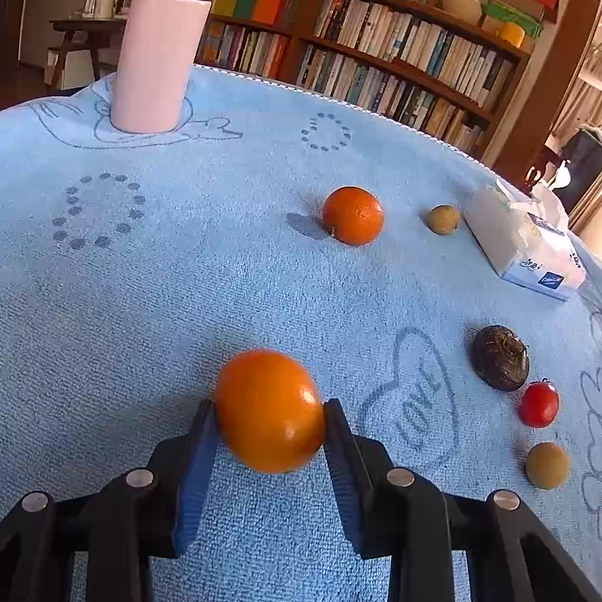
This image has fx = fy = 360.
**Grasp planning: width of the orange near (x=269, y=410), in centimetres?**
3.3 centimetres

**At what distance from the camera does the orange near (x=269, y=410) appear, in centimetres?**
10.4 centimetres

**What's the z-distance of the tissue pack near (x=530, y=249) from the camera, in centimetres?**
23.6 centimetres

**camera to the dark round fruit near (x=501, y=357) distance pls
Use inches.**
6.7 inches

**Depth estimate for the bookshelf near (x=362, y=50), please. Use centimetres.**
101.7 centimetres

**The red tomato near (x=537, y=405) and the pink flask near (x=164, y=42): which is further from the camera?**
the pink flask

